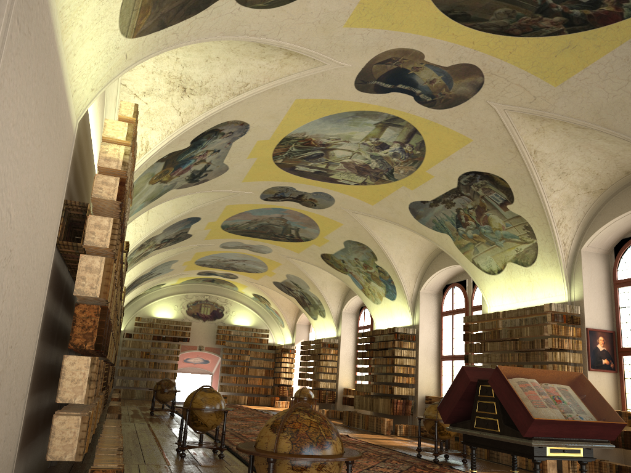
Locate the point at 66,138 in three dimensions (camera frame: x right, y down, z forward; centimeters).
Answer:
(-243, -107, 534)

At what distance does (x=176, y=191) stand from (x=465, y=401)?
9955 millimetres

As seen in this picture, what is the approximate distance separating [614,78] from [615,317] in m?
6.43

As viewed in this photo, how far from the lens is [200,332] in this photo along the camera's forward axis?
3519 centimetres

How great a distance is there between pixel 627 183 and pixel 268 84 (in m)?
8.49

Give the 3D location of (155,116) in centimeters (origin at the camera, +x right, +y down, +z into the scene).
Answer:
(-295, -241, 1007)

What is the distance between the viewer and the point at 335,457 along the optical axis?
200 inches

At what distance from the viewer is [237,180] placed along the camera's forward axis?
15756 millimetres

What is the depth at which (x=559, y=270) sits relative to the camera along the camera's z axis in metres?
13.7

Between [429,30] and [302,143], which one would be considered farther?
[302,143]

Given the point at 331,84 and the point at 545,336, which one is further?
the point at 545,336

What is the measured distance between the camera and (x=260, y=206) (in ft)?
61.9

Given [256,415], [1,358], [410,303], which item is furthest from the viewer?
[256,415]

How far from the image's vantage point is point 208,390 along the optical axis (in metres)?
11.6

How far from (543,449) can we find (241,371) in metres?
30.2

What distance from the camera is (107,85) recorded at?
20.2ft

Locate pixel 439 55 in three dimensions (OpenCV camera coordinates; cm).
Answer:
(222, -346, 982)

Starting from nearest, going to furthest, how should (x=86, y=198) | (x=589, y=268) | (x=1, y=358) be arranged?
(x=1, y=358) < (x=86, y=198) < (x=589, y=268)

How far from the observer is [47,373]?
7.17 m

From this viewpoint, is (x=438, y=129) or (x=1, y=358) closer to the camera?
(x=1, y=358)

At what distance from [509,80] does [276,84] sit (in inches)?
172

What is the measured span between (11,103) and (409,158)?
11674 mm

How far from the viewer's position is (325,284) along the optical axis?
2723cm
